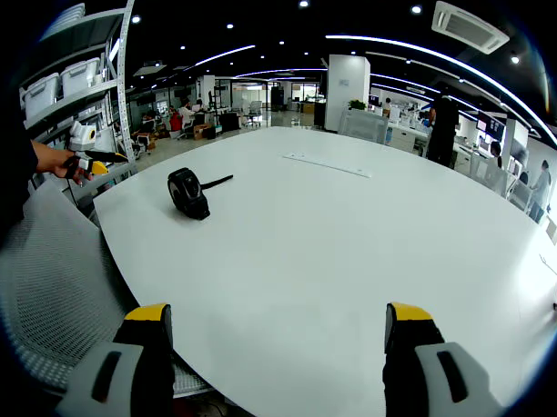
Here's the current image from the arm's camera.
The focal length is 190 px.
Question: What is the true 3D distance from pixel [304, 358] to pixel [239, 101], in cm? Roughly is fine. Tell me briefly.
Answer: Straight-line distance, pixel [304, 358] to pixel [239, 101]: 634 cm.

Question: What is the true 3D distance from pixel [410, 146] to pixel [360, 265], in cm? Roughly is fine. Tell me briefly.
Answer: Straight-line distance, pixel [410, 146] to pixel [360, 265]: 304 cm.

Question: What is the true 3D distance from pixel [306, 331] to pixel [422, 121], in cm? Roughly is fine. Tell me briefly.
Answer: Straight-line distance, pixel [306, 331] to pixel [422, 121]: 594 cm.

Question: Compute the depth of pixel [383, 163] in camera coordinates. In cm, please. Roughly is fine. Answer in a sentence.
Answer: The camera sees pixel [383, 163] at a depth of 64 cm.

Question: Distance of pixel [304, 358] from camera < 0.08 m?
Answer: No

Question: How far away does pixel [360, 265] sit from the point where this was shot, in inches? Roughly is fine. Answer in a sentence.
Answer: In this image, the depth of pixel [360, 265] is roughly 10 in.

